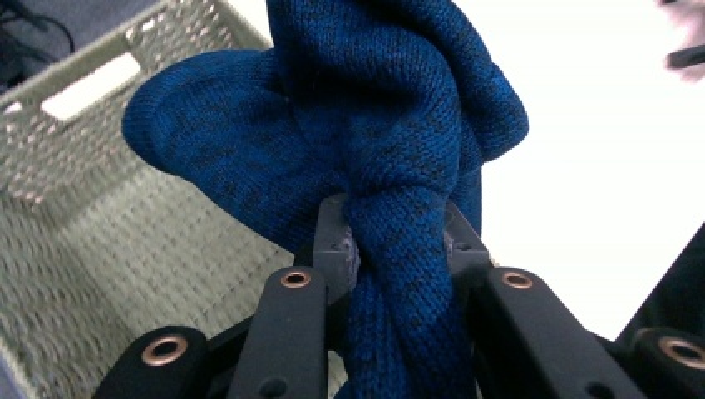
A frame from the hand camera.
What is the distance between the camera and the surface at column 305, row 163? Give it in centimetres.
12.1 centimetres
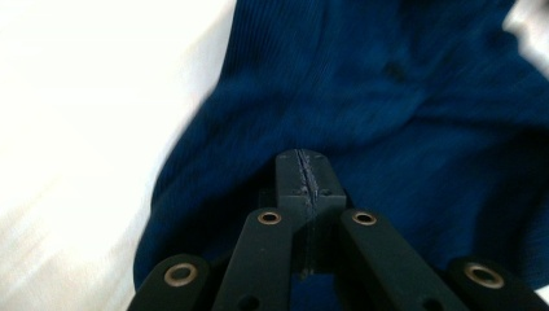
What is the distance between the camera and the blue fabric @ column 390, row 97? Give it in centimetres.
15.1 centimetres
